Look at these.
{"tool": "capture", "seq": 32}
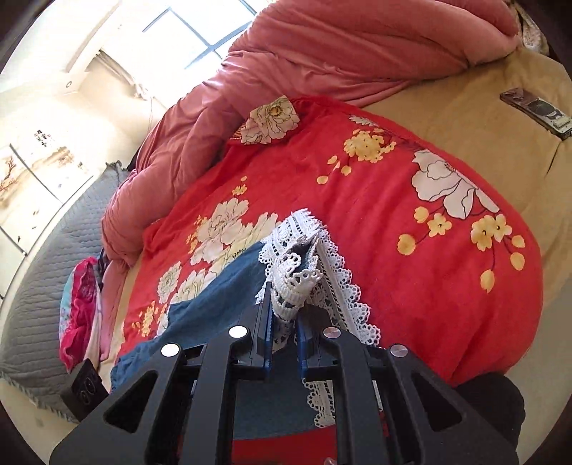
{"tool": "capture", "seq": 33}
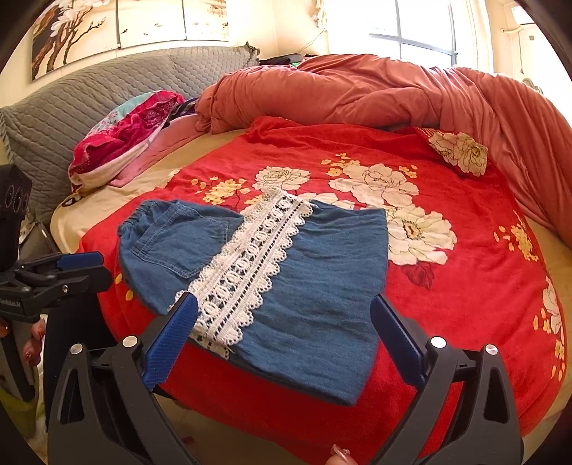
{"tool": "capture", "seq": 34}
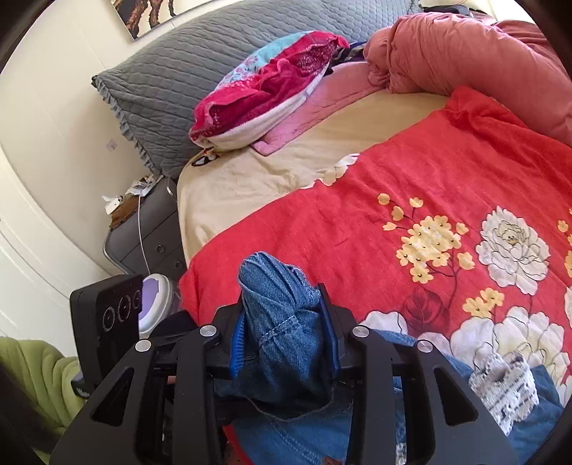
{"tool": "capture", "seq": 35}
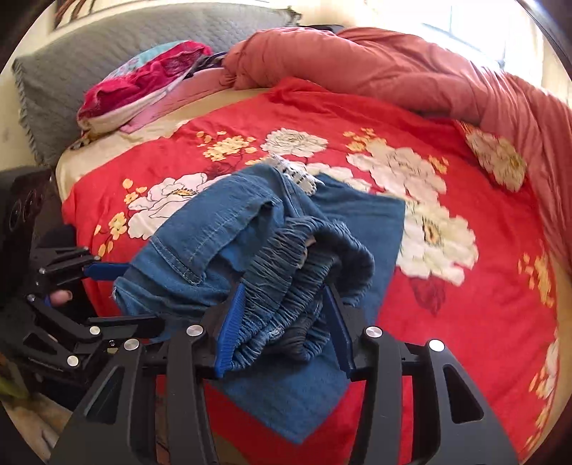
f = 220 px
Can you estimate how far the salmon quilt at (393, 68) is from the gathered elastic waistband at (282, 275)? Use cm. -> My estimate is 62.1 cm.
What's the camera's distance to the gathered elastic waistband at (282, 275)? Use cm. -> Estimated at 11.5 cm.
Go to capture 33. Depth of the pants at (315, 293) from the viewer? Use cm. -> Roughly 18.4 cm from the viewpoint.
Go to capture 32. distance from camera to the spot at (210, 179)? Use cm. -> 57.7 cm from the camera.
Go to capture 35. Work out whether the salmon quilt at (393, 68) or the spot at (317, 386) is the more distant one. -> Farther: the salmon quilt at (393, 68)
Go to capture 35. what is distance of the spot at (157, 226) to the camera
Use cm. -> Its depth is about 20.4 cm.
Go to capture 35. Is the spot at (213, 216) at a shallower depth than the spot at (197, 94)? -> Yes.
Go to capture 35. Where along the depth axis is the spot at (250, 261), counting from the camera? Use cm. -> It's 13.8 cm away.
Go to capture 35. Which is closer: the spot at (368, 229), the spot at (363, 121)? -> It's the spot at (368, 229).
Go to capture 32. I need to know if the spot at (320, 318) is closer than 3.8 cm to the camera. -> No.
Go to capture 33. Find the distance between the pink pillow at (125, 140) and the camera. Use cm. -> It's about 59.1 cm away.
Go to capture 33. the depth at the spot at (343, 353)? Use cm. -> Estimated at 14.1 cm.
